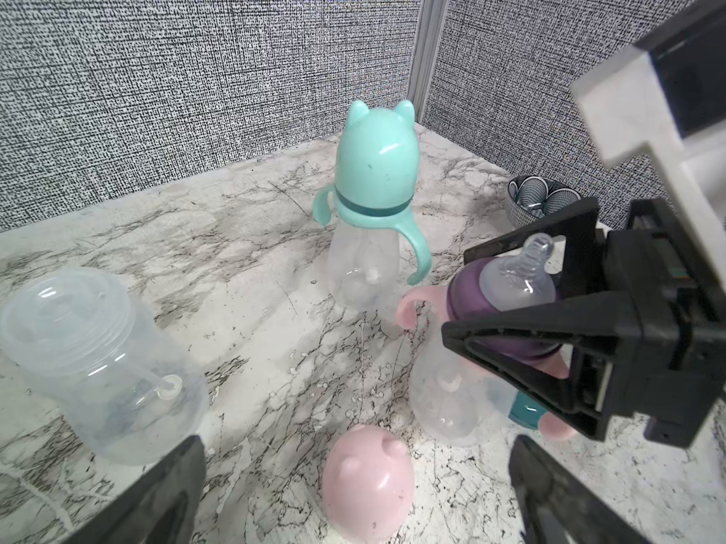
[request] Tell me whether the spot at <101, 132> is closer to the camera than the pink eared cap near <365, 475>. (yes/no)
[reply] no
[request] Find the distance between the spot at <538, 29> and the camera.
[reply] 21.0 in
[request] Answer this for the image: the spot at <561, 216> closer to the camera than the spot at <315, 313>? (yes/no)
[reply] yes
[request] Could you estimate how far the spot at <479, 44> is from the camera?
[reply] 23.9 in
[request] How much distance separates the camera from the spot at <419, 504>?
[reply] 8.8 in
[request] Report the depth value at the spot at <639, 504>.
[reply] 9.6 in
